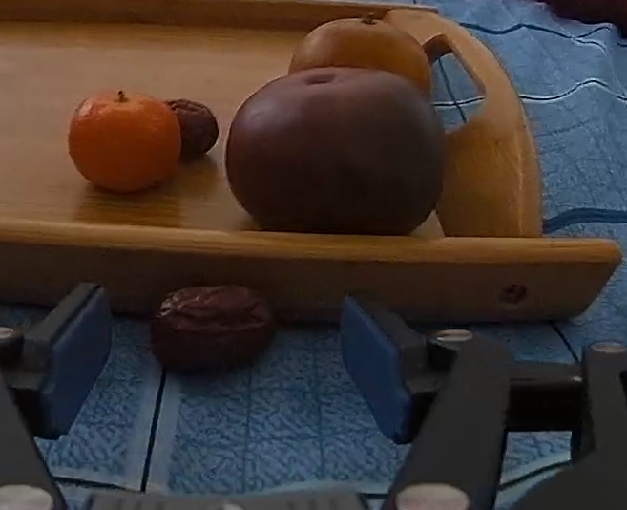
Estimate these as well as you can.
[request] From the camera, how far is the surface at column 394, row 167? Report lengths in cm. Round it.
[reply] 19 cm
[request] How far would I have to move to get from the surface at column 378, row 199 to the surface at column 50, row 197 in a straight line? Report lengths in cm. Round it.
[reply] 11 cm
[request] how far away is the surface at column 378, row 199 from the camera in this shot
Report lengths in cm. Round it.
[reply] 19 cm
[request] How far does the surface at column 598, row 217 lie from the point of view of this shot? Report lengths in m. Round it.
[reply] 0.25 m
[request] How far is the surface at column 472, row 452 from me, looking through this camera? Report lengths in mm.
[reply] 72 mm
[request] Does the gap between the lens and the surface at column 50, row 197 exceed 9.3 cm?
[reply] Yes
